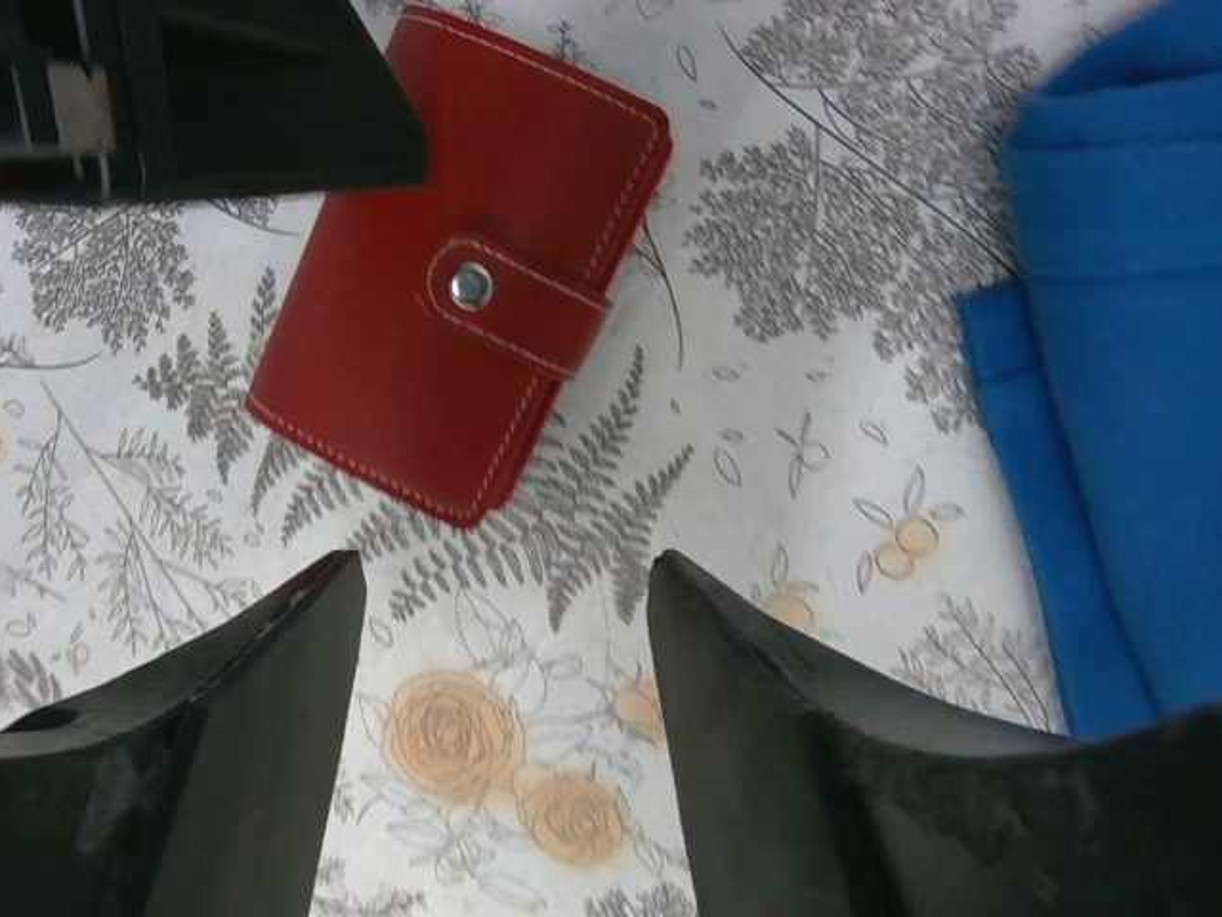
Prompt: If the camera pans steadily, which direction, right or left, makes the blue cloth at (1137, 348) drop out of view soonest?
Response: left

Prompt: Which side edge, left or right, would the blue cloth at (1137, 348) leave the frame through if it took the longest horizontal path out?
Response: left

